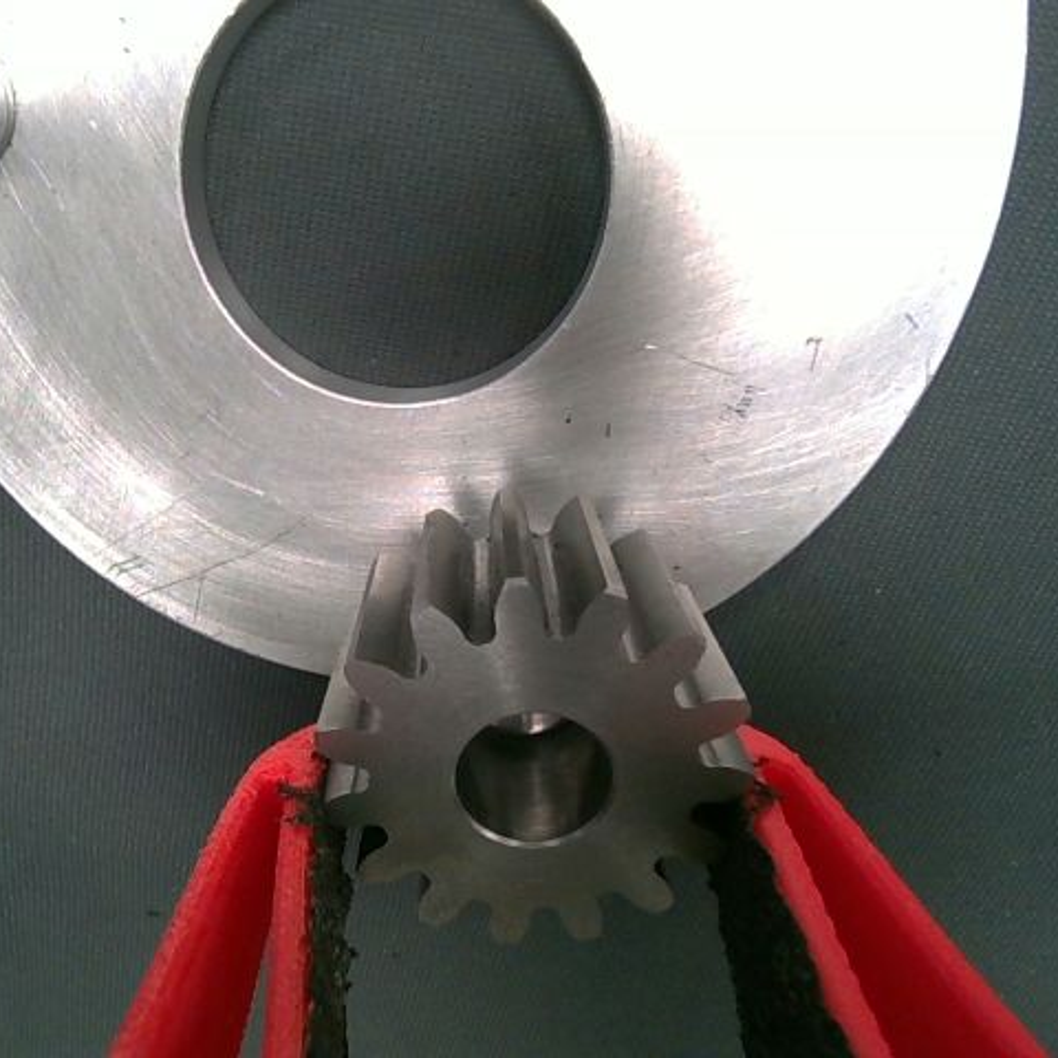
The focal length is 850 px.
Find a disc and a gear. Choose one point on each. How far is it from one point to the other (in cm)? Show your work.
Disc: at (812, 153), depth ≈ 9.5 cm
Gear: at (536, 706), depth ≈ 7.6 cm
Gap in the image plane ≈ 6.8 cm
Depth gap = 9.5 - 7.6 = 1.9 cm
Distance = sqrt(gap in the image plane^2 + depth gap^2) = sqrt(6.8^2 + 1.9^2) = 7.1 cm
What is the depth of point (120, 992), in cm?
17.2
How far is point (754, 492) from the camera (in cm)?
11.3
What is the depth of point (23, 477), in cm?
12.1
